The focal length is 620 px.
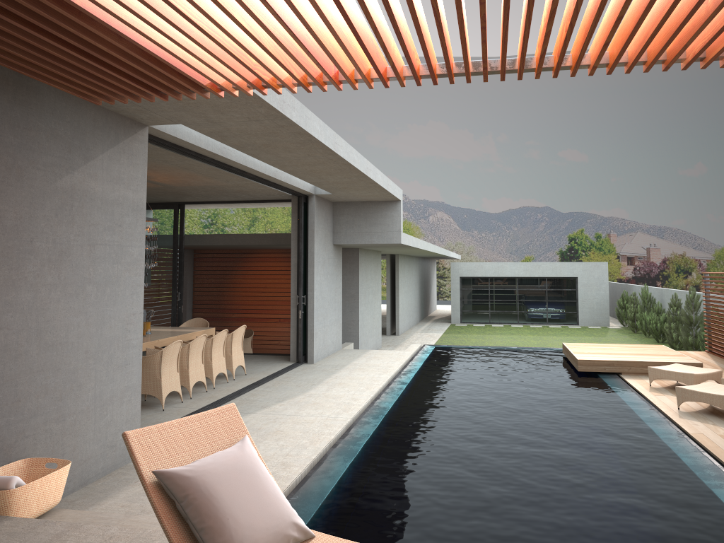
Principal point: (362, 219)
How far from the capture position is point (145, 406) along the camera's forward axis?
8196mm

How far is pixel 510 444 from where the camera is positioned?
6.55 metres

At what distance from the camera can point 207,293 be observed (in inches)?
683

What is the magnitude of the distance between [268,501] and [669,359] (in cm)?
1000

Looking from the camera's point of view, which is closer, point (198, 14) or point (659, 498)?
point (198, 14)

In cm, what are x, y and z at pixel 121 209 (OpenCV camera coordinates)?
(-225, -9, 584)

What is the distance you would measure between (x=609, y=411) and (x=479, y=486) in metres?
3.56

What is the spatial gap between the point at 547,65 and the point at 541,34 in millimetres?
468

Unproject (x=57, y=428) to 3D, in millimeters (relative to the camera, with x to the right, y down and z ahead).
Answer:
(-2407, 1659, 4942)

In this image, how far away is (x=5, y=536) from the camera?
3.58m

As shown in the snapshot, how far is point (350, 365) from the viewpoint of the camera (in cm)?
1183

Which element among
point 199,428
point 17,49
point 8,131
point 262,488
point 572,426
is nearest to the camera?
point 262,488

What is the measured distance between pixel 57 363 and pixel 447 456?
3647 millimetres

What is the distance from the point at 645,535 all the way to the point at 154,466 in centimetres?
346

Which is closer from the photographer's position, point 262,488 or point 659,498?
point 262,488

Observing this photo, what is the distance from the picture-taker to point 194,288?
1743 cm

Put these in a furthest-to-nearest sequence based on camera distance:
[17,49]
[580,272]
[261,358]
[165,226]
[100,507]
[580,272] → [165,226] → [261,358] → [100,507] → [17,49]

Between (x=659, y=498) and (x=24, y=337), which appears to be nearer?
(x=24, y=337)

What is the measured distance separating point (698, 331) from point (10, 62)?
17835mm

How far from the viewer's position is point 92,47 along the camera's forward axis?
361cm

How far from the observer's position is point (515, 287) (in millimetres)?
28077

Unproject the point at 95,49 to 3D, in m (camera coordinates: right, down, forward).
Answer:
(-1.55, -0.98, 3.63)

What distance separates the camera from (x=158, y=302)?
44.6 ft
